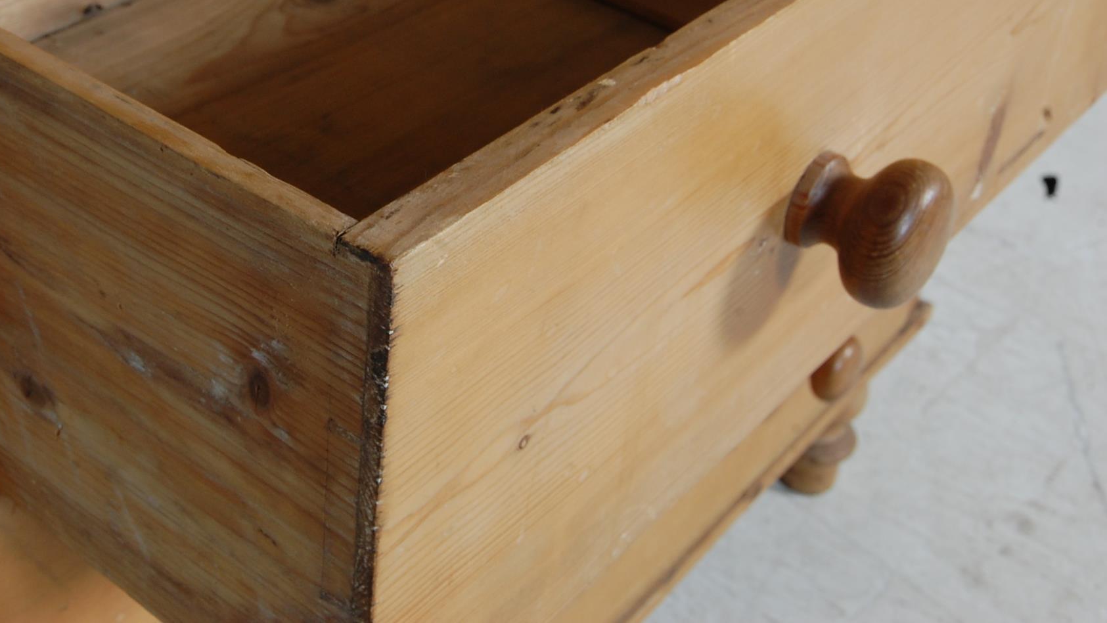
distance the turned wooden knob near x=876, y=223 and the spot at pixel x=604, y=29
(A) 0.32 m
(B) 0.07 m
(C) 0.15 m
C
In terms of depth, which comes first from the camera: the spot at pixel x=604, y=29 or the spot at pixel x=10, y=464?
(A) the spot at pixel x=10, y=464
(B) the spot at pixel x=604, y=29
A
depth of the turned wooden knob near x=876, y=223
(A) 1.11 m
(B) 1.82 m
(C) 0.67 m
C
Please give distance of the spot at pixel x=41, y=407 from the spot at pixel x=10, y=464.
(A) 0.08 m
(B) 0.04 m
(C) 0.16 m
B
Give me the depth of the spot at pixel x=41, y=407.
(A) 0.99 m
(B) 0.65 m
B
